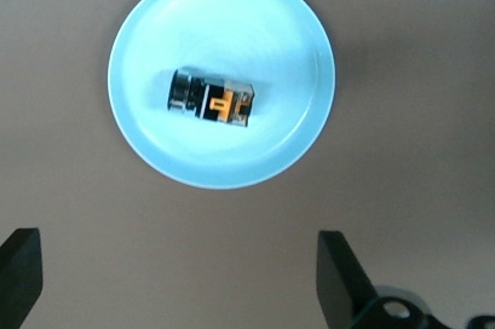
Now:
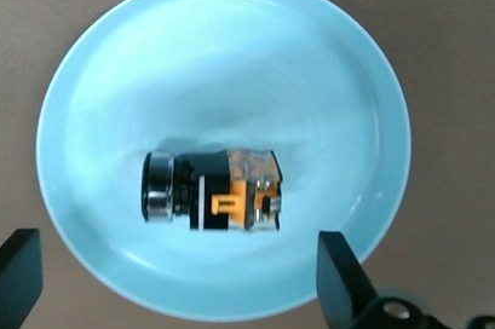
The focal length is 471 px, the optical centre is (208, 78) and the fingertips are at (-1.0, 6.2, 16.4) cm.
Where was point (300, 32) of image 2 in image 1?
[280, 13]
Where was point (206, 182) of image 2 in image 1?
[210, 89]
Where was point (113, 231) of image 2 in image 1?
[144, 117]
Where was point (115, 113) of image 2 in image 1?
[158, 44]
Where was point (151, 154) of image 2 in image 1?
[178, 71]
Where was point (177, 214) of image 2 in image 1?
[188, 108]
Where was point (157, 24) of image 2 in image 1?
out of view
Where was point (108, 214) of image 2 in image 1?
[143, 106]
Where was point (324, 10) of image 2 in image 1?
[296, 2]
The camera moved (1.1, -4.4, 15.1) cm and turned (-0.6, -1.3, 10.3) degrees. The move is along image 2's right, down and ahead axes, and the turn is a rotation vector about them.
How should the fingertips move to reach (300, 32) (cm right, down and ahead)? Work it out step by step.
In image 1: (280, 13)
Lens distortion: small
Corrected for the turn = (280, 13) rotated by (0.6, 1.3, -10.3) degrees = (278, -5)
Disparity in y = -5 - 32 = -37 px
Pixels from centre = -5 - 78 = -83 px
Depth = (focal length × move down - pixels from centre × move ahead) / disparity = (471 × (-4.4) - (-83) × 15.1) / (-37) = (-2072.4 - (-1253.3)) / (-37) = -819.1 / (-37) = 22.1 cm
Right of the camera = (x - centre x) × depth / focal length = (300 - 208) × 22.1 / 471 = 4.3 cm
Down from the camera = (y - centre y) × depth / focal length = (32 - 78) × 22.1 / 471 = -2.2 cm
From the fingertips = (right, down, depth) - fingertips = (4.3, -2.2, 22.1) - (-1.0, 6.2, 16.4) = (5.3, -8.4, 5.7) cm
Between the fingers? no
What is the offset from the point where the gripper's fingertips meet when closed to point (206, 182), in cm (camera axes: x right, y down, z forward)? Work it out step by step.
In image 1: (210, 89)
Lens distortion: small
Corrected for the turn = (210, 89) rotated by (0.6, 1.3, -10.3) degrees = (222, 83)
Disparity in y = 83 - 182 = -99 px
Pixels from centre = 83 - 78 = 5 px
Depth = (focal length × move down - pixels from centre × move ahead) / disparity = (471 × (-4.4) - 5 × 15.1) / (-99) = (-2072.4 - 75.5) / (-99) = -2147.9 / (-99) = 21.7 cm
Right of the camera = (x - centre x) × depth / focal length = (206 - 208) × 21.7 / 471 = -0.1 cm
Down from the camera = (y - centre y) × depth / focal length = (182 - 78) × 21.7 / 471 = 4.8 cm
From the fingertips = (right, down, depth) - fingertips = (-0.1, 4.8, 21.7) - (-1.0, 6.2, 16.4) = (0.9, -1.4, 5.3) cm
Between the fingers? no
